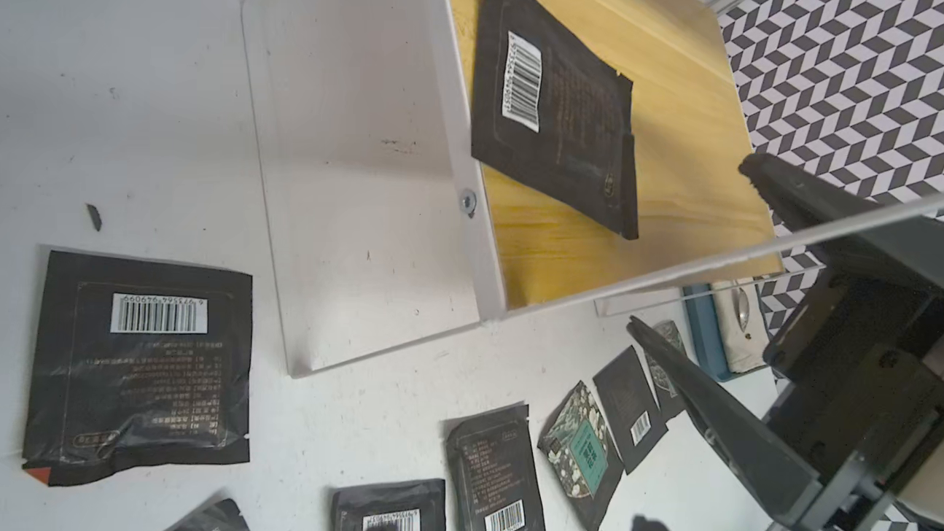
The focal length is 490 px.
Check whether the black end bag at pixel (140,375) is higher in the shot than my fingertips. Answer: Yes
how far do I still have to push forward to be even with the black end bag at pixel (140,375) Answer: 11.0 cm
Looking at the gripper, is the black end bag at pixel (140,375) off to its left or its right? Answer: Left
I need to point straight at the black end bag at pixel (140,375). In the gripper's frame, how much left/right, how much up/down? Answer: 15.6 cm to the left and 5.8 cm down
